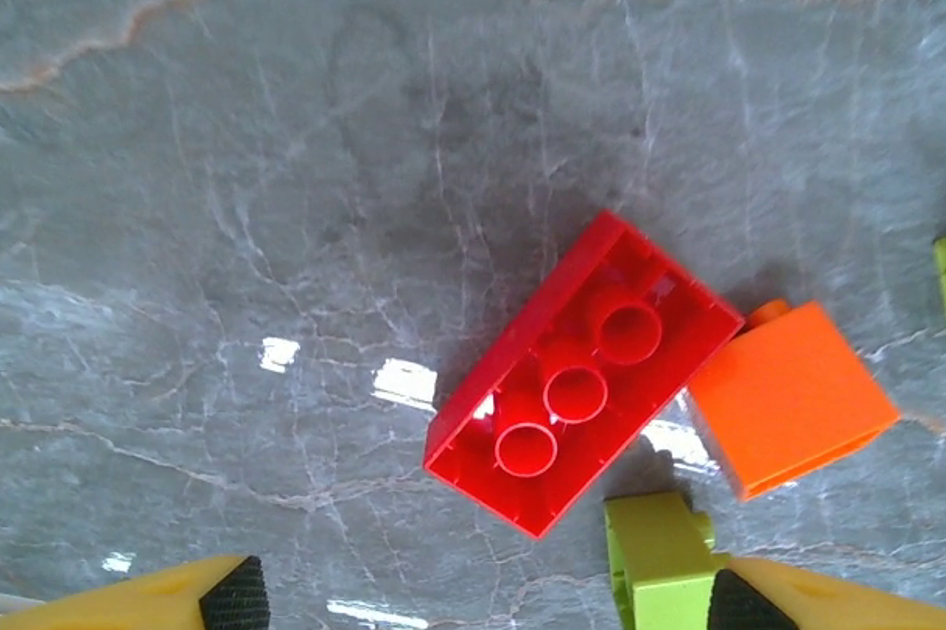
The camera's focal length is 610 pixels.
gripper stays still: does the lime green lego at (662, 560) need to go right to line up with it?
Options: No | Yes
No
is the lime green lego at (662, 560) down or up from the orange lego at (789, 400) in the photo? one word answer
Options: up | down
down
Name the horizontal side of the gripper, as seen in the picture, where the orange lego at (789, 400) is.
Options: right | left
right
